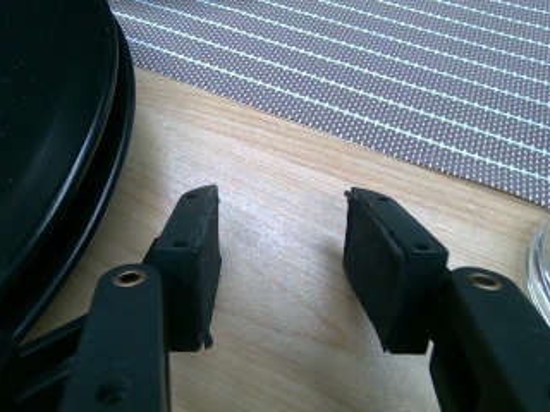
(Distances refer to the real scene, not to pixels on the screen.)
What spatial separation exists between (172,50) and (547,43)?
164 millimetres

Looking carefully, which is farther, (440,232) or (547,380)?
(440,232)

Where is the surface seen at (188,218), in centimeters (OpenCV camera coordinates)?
(-1.9, 0.3, 7.9)

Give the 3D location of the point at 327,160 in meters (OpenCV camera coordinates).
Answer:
(0.018, -0.016, 0.132)

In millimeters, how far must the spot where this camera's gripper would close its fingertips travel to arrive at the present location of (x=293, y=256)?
10

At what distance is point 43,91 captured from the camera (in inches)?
4.10

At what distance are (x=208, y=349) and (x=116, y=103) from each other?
7.1cm

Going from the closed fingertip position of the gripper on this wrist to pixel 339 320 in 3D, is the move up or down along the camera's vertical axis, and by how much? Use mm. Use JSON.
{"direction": "down", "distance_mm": 25}

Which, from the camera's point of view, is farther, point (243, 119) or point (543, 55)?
point (543, 55)

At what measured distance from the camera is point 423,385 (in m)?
0.098

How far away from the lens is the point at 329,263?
113 millimetres

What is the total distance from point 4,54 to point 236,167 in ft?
0.278

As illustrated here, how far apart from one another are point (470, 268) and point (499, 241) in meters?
0.060

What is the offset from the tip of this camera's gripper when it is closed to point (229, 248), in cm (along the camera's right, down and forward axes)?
(-1.6, 0.6, 0.1)

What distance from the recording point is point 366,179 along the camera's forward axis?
0.425 ft

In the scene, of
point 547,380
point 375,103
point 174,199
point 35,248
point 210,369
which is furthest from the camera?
point 375,103

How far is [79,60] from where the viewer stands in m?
0.102

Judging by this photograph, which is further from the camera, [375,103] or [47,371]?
[375,103]

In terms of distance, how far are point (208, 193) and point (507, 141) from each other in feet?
0.375

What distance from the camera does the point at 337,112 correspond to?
0.143 meters

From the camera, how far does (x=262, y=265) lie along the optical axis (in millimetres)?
111

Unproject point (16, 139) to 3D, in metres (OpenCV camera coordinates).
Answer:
(-0.072, -0.018, 0.099)

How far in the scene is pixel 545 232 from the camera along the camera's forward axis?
0.396 ft

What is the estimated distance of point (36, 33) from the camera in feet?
0.383

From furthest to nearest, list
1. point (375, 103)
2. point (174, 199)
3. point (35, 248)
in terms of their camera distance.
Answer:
point (375, 103) > point (174, 199) > point (35, 248)

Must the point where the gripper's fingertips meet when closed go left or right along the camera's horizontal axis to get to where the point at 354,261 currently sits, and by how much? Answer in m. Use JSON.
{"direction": "right", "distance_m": 0.018}

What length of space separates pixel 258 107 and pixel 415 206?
0.067 meters
